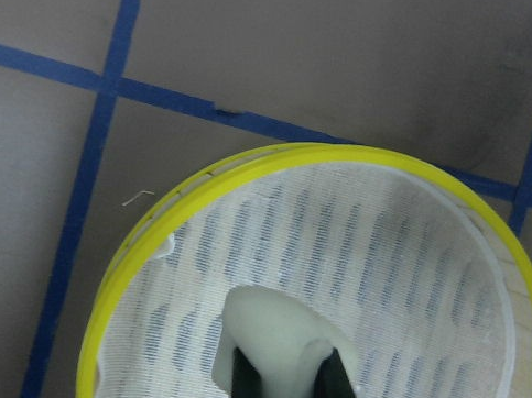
How would you describe where the cream-white bun at (277, 355) is, relative to the fingers, on all three gripper axes in cm? Number only. Positive means left and down and forward.
(+0.3, -1.5, -1.5)
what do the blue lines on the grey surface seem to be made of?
they look like strips of tape.
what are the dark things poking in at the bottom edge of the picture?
they look like the tips of the gripper's fingers.
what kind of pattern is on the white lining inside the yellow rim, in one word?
striped
